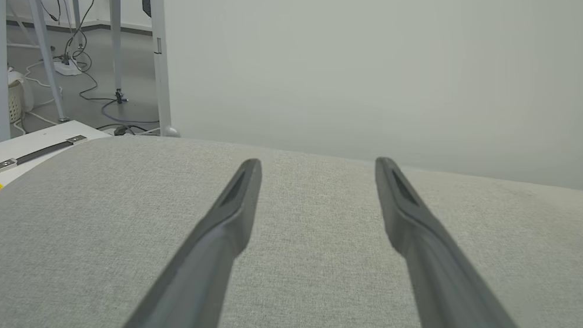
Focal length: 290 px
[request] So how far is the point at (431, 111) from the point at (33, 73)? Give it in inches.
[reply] 69.8 in
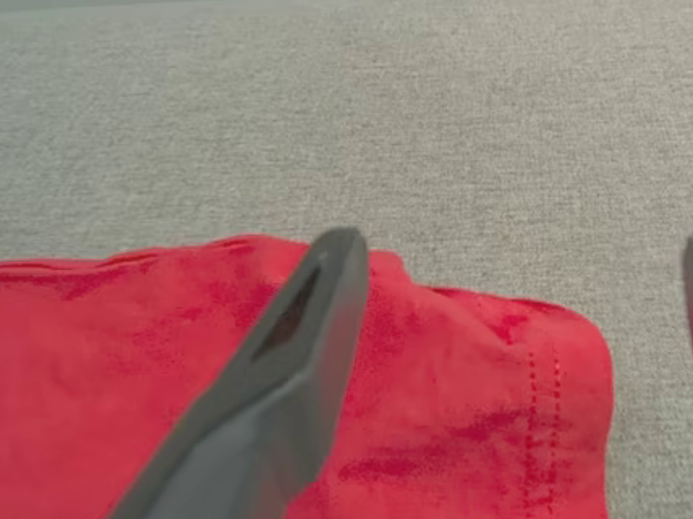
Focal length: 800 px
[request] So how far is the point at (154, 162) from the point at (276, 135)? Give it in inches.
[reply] 1.5 in
